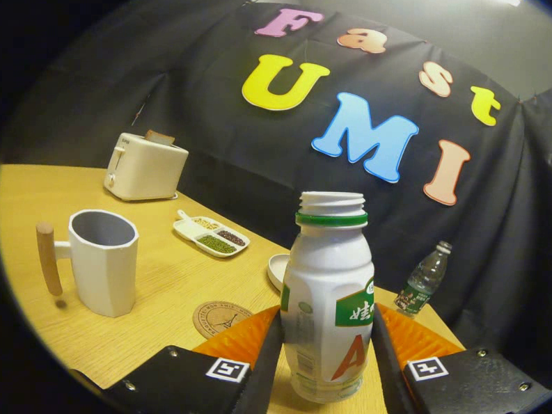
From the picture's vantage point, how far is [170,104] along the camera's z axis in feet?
3.21

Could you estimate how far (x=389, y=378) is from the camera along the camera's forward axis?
0.06 m

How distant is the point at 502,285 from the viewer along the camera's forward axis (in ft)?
1.61

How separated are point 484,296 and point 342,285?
95.3cm

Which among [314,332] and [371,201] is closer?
[314,332]

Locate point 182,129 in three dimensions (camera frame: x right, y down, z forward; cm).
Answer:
(-46.3, -41.4, 96.8)

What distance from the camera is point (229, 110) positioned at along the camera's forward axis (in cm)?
91.1

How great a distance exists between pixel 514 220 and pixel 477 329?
54.9 centimetres

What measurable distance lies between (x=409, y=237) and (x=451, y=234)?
0.19 meters

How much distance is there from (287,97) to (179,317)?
3.015 feet

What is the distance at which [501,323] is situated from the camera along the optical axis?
16.60 inches

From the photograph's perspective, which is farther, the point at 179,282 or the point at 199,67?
the point at 199,67

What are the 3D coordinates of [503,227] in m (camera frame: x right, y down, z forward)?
(0.904, 0.085, 0.574)

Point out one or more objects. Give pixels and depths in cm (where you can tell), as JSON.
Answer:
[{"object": "white toaster", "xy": [145, 166], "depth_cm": 57.2}, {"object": "clear water bottle", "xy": [424, 280]}, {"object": "pale wooden table", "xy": [158, 286], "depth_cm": 30.2}, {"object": "round coaster", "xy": [221, 319], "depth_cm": 28.1}, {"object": "small white bowl", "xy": [278, 272]}, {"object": "cup", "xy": [103, 261]}]

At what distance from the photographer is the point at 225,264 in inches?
18.36

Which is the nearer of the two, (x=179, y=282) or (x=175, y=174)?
(x=179, y=282)

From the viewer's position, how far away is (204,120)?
94.0cm

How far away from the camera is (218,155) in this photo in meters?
0.93
